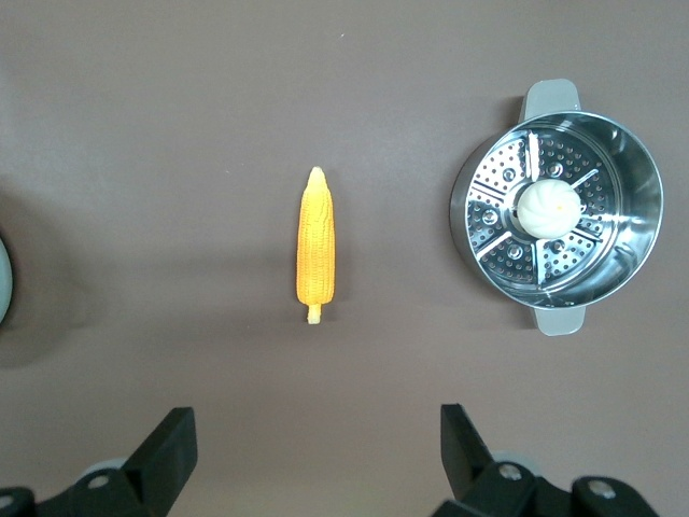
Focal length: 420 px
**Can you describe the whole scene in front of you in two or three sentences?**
I'm looking down at a plain grey-brown surface with a yellow ear of corn near the middle and a round steel pot with light grey handles to its right. A white, rounded object sits in the pot on a perforated metal base. My dark gripper fingers show along the bottom, and part of a pale rounded object peeks in at the left edge.

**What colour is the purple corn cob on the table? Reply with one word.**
Yellow

**How far is it from the steel steamer pot @ (610, 259) over to point (15, 140)? A rough figure will do.**
83 cm

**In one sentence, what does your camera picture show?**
It shows an ear of corn and a metal steamer pot holding a round white item on a plain surface, with dark gripper fingers at the bottom.

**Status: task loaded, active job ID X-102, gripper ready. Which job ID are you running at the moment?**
The active job ID is X-102.

**Estimate how far from the lens the steel steamer pot @ (610, 259) is. A rough figure will do.**
56 cm

